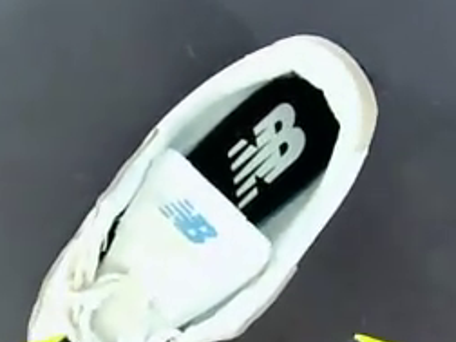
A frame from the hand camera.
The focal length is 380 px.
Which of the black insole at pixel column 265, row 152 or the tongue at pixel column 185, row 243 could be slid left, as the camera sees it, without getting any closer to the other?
The tongue.

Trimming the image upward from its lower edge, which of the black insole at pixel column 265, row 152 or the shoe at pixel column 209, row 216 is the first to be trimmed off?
The shoe.

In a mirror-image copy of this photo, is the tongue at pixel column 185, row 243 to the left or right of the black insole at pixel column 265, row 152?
Right.

